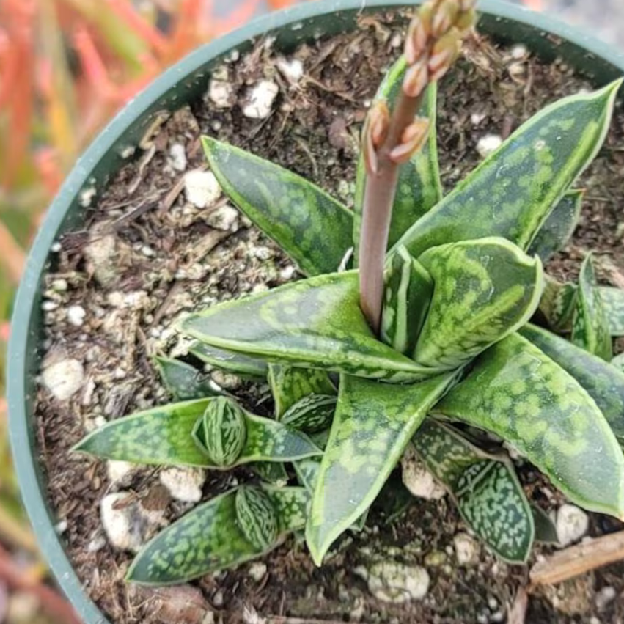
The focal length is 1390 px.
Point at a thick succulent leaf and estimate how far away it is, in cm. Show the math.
Location: (306, 330)
Endpoints: (187, 318), (441, 368)
Size in the image = √((441 - 187)² + (368 - 318)²) = 259 px
True size ≈ 3.2 cm
Depth = focal length × true size / size in the image = 1390 × 3.2 / 259 = 17.2 cm
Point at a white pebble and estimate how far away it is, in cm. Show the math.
Location: (396, 581)
Endpoints: (355, 573), (428, 586)
Size in the image = √((428 - 355)² + (586 - 573)²) = 74 px
True size ≈ 1.1 cm
Depth = focal length × true size / size in the image = 1390 × 1.1 / 74 = 20.7 cm
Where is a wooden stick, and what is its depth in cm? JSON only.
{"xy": [616, 547], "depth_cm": 20.0}
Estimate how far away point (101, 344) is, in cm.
20.8
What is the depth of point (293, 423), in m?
0.188
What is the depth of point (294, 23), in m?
0.216
